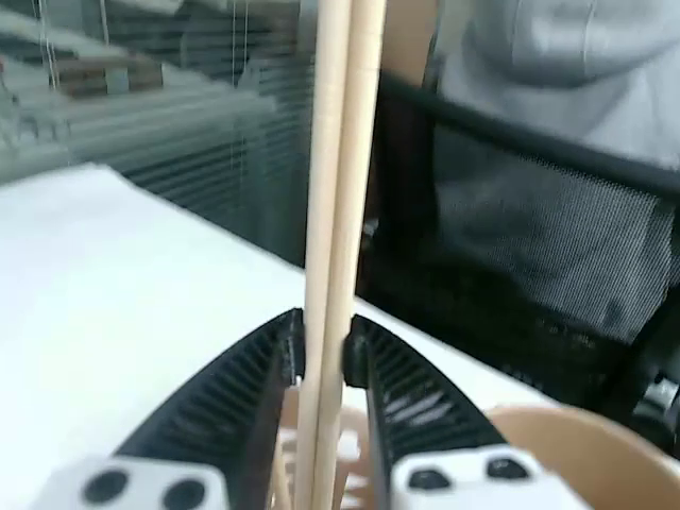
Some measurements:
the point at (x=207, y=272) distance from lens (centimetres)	46
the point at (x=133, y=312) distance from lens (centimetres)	40
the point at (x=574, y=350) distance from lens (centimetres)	63
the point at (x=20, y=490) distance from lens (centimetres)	27
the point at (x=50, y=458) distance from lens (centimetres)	29
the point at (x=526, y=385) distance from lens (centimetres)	69
